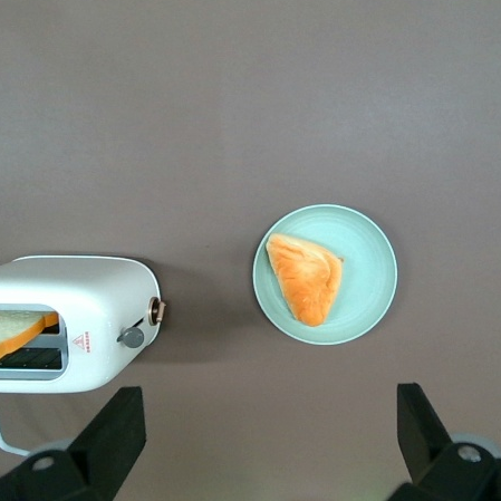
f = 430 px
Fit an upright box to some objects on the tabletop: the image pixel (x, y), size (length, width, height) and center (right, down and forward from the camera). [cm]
1. light green plate: [369, 283], [19.8, 19.8, 1.6], [10.6, 3.6, 60.5] cm

